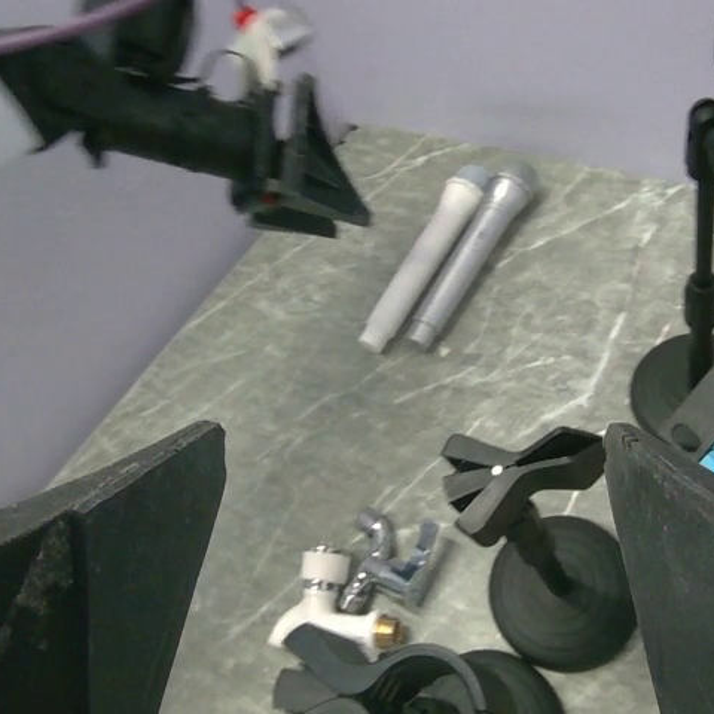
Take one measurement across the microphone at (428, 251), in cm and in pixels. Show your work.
Actual size ≈ 23.4 cm
Edge pixels: (372, 351), (478, 165)
Apparent size = √((478 - 372)² + (351 - 165)²) = 214 px
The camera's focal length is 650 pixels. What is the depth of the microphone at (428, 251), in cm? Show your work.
Depth = focal length · actual size / apparent size = 650 · 23.4 / 214 = 71.1 cm
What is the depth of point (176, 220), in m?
0.76
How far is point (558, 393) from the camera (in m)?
0.57
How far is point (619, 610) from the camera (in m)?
0.44
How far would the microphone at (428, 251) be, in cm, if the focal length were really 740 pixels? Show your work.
Depth = focal length · actual size / apparent size = 740 · 23.4 / 214 = 80.9 cm
